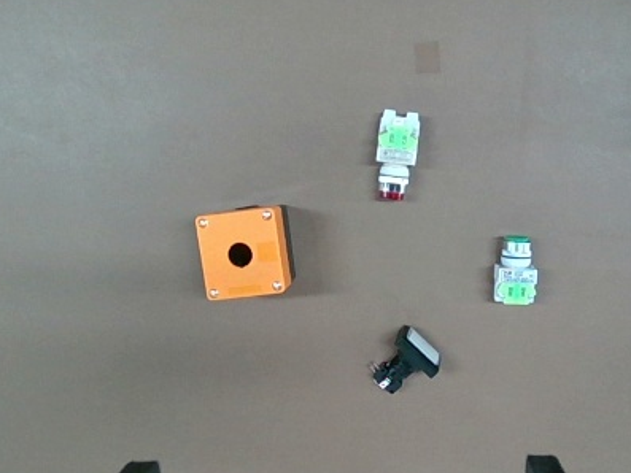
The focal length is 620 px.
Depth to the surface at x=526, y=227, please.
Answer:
22.9 inches
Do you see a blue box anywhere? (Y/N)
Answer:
N
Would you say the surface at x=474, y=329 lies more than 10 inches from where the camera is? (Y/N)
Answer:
Y
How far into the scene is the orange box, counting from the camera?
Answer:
22.0 inches
